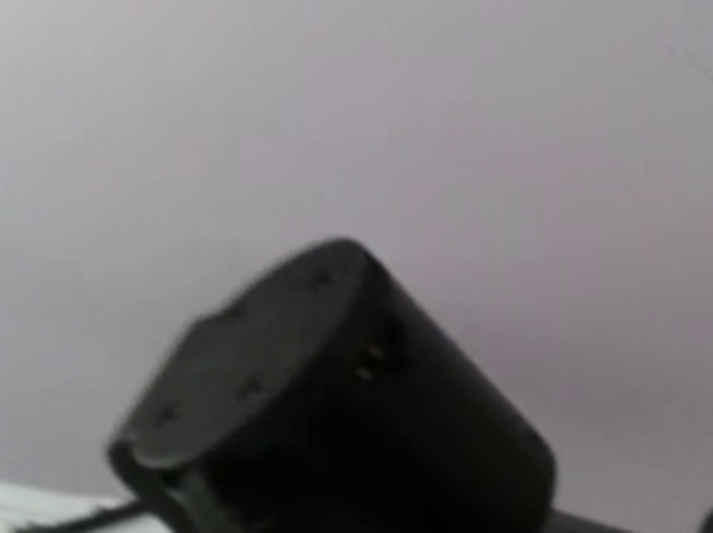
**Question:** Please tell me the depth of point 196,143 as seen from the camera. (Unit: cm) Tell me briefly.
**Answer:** Point 196,143 is at a depth of 58.2 cm.

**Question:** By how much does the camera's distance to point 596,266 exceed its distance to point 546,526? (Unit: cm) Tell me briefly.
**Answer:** Point 596,266 sits deeper in the scene than point 546,526, by 33.4 cm.

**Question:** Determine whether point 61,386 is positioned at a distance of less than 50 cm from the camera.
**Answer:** No

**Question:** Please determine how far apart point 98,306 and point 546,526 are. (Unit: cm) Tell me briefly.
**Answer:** The actual distance between point 98,306 and point 546,526 is close to 43.2 cm.

